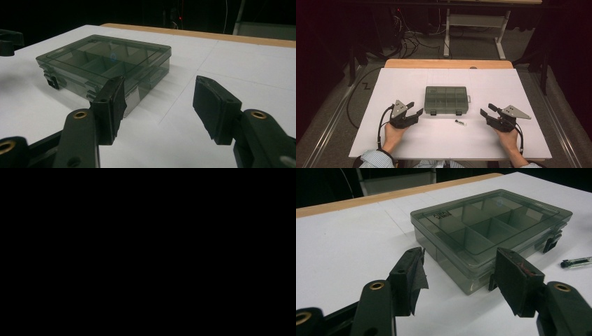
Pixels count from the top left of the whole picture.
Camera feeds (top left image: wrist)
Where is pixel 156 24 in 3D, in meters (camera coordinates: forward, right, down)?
(1.960, 0.117, -0.770)

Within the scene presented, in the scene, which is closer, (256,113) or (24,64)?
(256,113)

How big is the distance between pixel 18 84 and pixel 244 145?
367 mm

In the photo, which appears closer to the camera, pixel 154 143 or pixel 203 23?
pixel 154 143

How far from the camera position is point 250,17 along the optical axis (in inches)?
57.10

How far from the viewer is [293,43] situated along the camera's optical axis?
1.110 ft

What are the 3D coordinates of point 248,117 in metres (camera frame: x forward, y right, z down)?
(0.064, 0.043, 0.014)

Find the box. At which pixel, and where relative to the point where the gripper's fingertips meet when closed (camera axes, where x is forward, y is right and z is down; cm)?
(105, 64), offset (15.0, -8.3, -4.0)

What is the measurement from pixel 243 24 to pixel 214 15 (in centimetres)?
29.9

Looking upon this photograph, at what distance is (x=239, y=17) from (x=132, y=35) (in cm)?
134.6

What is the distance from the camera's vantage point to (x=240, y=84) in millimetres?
227

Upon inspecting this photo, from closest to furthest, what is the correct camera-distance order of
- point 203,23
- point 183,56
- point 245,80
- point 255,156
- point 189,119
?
point 255,156
point 189,119
point 245,80
point 183,56
point 203,23

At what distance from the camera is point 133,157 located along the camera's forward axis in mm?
152

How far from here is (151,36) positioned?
0.43 metres

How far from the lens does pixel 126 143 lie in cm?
16.5

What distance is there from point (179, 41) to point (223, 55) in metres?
0.12

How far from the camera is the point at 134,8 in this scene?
176.6 cm

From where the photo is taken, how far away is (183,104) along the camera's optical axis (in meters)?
0.20
